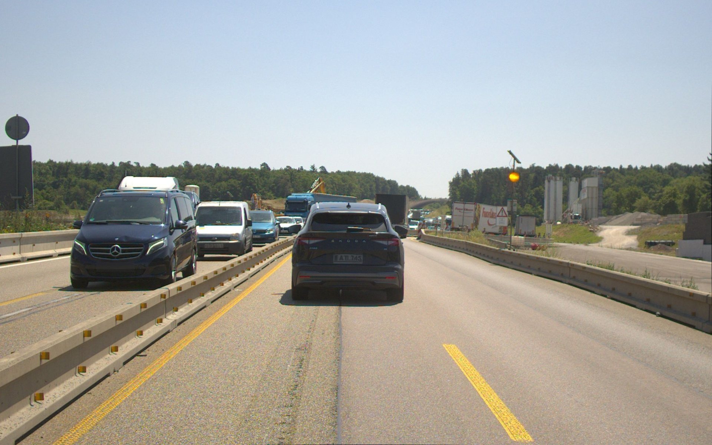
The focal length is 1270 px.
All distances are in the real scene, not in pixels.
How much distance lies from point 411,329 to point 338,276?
10.4 feet

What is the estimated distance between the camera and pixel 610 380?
457 inches

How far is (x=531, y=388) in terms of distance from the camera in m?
10.9

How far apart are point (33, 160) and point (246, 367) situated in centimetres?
2943

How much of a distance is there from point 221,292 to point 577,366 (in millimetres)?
8920

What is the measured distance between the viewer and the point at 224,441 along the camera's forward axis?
818cm

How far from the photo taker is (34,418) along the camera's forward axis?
27.5 ft

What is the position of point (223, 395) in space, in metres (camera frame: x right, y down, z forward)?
(-1.04, 1.41, 10.18)

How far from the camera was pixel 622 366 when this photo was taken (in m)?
12.8

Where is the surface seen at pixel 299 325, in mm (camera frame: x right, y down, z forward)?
(-702, 1370, 16312)

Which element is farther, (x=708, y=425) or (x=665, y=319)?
(x=665, y=319)

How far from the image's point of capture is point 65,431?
8.58 m

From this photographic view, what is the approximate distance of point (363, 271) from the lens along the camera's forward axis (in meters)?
19.1

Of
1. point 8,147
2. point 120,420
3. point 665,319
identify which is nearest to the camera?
point 120,420

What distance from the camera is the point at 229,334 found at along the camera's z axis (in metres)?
15.1

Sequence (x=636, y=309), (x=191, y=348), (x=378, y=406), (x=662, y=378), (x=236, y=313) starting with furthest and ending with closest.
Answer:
1. (x=636, y=309)
2. (x=236, y=313)
3. (x=191, y=348)
4. (x=662, y=378)
5. (x=378, y=406)

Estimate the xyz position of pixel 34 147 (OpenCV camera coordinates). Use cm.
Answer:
(-1000, -219, 3980)

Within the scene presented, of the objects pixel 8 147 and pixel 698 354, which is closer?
pixel 698 354

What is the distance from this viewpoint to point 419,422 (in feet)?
29.7

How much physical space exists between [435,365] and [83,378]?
374cm

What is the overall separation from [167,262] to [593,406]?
14.9m

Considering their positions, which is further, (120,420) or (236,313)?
(236,313)

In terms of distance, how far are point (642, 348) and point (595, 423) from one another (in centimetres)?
563
